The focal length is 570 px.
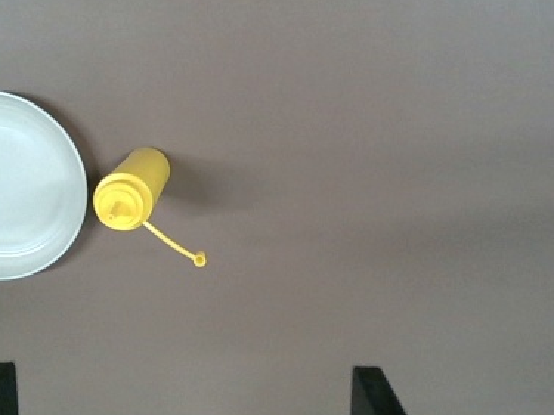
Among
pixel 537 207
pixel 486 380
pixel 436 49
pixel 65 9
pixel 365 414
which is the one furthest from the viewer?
pixel 486 380

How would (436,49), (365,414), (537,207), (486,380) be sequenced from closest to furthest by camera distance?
(365,414) < (436,49) < (537,207) < (486,380)

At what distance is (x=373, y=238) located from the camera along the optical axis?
24.33 inches

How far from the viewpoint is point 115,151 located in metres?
0.573

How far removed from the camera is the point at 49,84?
0.550 m

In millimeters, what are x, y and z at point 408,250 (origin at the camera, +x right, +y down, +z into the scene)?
(138, 44, 624)

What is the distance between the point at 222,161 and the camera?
0.584m

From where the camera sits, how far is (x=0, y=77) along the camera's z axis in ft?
1.788

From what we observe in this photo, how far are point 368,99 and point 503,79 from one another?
13.5cm

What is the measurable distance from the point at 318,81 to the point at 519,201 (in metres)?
0.246

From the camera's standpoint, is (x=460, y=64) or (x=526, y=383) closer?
(x=460, y=64)

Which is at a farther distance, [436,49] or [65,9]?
[436,49]

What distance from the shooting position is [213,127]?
573 millimetres

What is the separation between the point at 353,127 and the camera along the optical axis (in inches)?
22.98

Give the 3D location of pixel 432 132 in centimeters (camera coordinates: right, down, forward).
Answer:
(15.6, -7.7, 59.1)

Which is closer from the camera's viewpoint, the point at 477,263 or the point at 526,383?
the point at 477,263

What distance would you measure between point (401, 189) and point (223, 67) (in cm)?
22.2

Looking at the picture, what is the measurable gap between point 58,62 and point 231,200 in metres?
0.223

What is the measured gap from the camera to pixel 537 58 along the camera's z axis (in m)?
0.578

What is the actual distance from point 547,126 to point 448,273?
18.2 centimetres

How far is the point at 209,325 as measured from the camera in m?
0.633

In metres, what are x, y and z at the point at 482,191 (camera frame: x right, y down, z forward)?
(0.211, -0.018, 0.612)

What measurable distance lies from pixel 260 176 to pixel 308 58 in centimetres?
12.8
